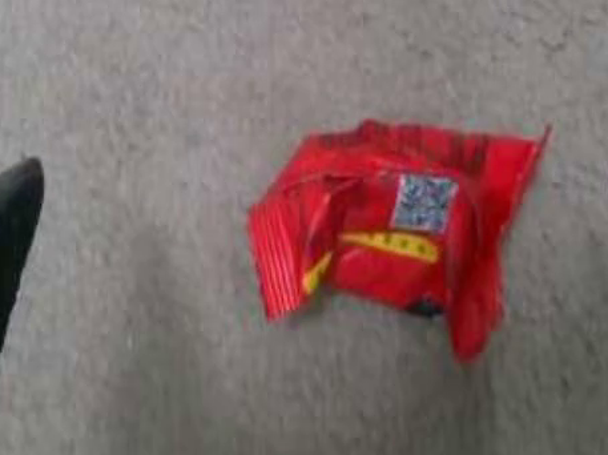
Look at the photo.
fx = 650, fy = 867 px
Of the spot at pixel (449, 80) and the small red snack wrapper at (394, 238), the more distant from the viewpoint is the spot at pixel (449, 80).
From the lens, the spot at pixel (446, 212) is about 14.2 cm away.
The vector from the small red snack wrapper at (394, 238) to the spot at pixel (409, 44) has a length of 4.6 cm.
